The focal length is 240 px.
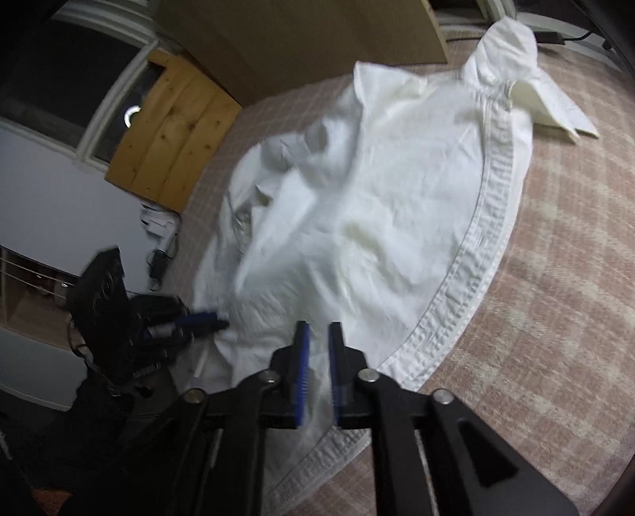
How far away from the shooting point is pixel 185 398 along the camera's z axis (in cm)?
6.3

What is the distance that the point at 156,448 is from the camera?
43 millimetres

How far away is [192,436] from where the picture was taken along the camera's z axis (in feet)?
0.16

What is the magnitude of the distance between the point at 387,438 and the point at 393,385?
0.02 m

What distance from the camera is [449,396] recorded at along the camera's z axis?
0.202 ft

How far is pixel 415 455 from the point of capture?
0.04 meters

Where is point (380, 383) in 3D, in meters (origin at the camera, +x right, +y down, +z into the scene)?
(0.021, 0.038, 0.072)

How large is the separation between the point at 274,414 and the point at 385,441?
0.111 ft

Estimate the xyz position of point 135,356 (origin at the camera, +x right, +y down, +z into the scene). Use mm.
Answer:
(-133, 66, 135)

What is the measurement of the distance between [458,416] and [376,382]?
0.099ft

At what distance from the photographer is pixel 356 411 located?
0.214 feet

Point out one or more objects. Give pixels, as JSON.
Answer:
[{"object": "white shirt", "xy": [357, 206]}]

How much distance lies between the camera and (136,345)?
137 mm

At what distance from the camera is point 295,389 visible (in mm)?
73
